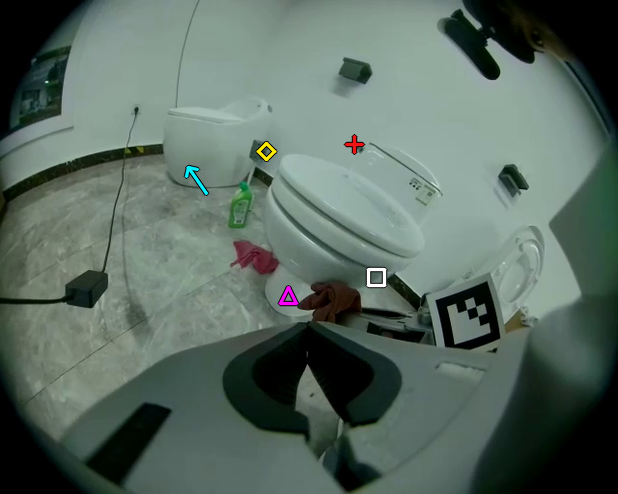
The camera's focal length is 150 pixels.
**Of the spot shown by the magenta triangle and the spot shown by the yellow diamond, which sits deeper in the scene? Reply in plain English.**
It's the spot shown by the yellow diamond.

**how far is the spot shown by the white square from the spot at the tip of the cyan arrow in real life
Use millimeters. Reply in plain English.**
It comes to 1041 mm.

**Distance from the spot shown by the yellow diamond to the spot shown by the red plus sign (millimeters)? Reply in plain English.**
Best guess: 749 mm.

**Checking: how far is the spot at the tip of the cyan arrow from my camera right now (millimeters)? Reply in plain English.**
It's roughly 641 mm from the lens.

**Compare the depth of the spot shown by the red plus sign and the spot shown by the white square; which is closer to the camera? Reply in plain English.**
The spot shown by the white square is the nearer one.

